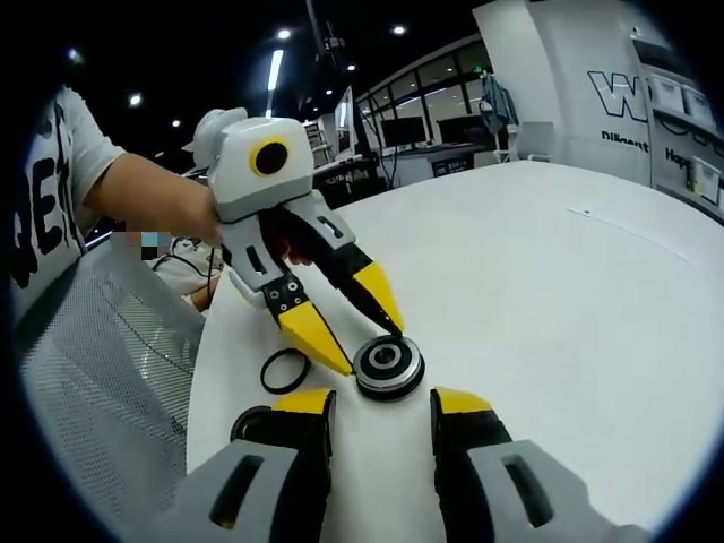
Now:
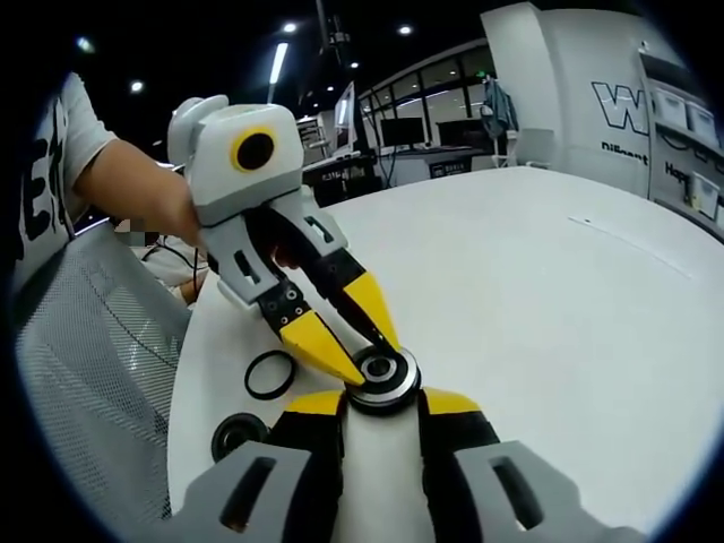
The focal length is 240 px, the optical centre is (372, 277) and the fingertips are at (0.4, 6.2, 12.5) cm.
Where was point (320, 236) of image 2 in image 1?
[331, 233]
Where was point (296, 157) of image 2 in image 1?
[308, 165]
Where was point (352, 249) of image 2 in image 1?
[359, 243]
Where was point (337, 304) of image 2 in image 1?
[347, 293]
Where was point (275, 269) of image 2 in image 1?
[281, 263]
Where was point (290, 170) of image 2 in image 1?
[302, 175]
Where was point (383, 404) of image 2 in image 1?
[388, 389]
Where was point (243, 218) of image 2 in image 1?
[258, 218]
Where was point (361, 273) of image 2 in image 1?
[369, 262]
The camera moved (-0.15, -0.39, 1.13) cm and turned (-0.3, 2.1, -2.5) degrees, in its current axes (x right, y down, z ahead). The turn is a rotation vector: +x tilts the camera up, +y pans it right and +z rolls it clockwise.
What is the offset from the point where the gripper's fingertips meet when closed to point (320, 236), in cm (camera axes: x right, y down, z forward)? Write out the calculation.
In image 1: (331, 233)
Lens distortion: small
Corrected for the turn = (331, 233) rotated by (0.3, -2.1, 2.5) degrees = (324, 229)
Parallax in y = 229 − 236 = -7 px, too small to triangulate
Estimated depth ≈ 14.7 cm
Right of the camera = (x − centre x) × depth / focal length = (320 − 372) × 14.7 / 240 = -3.2 cm
Down from the camera = (y − centre y) × depth / focal length = (236 − 277) × 14.7 / 240 = -2.5 cm
From the fingertips = (right, down, depth) − fingertips = (-3.2, -2.5, 14.7) − (0.4, 6.2, 12.5) = (-3.6, -8.7, 2.2) cm
Between the fingers? no
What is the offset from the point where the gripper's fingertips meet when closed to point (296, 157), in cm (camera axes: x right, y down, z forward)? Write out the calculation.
In image 1: (308, 165)
Lens distortion: too large to triangulate
Estimated depth ≈ 13.3 cm
Right of the camera ≈ -4.8 cm
Down from the camera ≈ -7.6 cm
From the fingertips = (right, down, depth) − fingertips = (-4.8, -7.6, 13.3) − (0.4, 6.2, 12.5) = (-5.2, -13.8, 0.8) cm
Between the fingers? no
